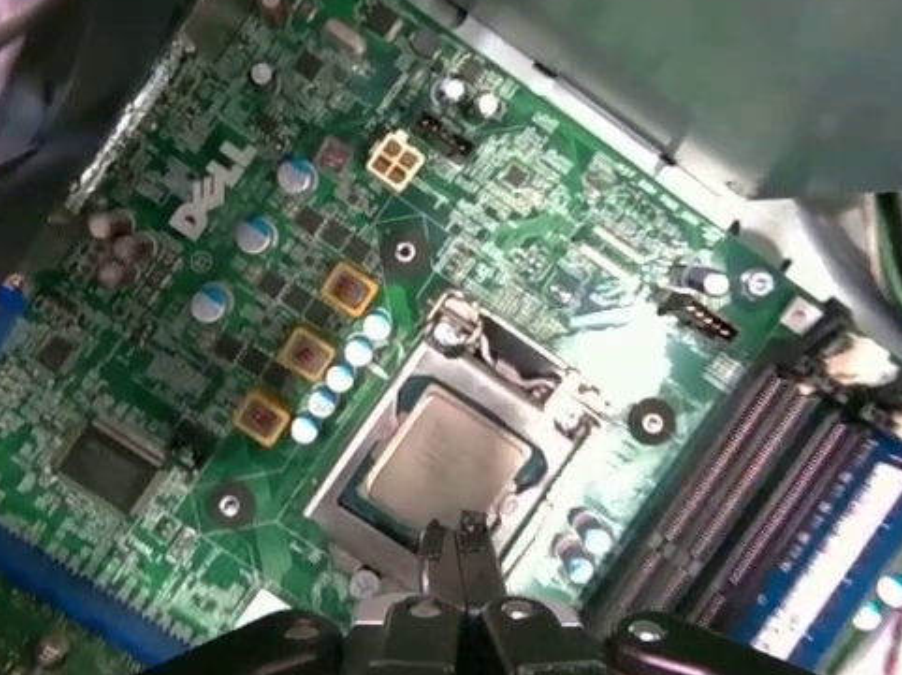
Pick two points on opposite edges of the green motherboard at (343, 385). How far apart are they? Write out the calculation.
Physical span: about 16.1 cm
Edge pixels: (162, 629), (552, 105)
Span in the image = sqrt((552 - 162)^2 + (629 - 105)^2) = 653 px
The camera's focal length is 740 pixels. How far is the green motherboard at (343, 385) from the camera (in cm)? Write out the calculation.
Depth = focal length * physical span / span in the image = 740 * 16.1 / 653 = 18.2 cm
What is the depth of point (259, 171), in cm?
17.9
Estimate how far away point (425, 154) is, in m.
0.180
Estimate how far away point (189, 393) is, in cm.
18.0
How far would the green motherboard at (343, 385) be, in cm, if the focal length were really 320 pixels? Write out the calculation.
Depth = focal length * physical span / span in the image = 320 * 16.1 / 653 = 7.9 cm
